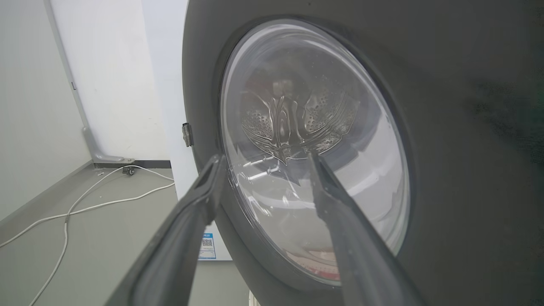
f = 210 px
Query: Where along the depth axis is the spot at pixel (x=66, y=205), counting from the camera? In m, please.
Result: Close to 0.90 m.
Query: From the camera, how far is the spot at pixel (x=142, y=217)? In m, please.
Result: 0.85 m, roughly.
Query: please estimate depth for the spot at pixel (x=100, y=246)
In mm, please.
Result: 719 mm from the camera.
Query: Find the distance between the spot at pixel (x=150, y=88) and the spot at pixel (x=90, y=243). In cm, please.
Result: Around 68 cm.
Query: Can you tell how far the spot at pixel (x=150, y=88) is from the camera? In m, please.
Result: The spot at pixel (x=150, y=88) sits about 0.97 m away.
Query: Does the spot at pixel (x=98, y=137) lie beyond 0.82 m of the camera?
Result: Yes.
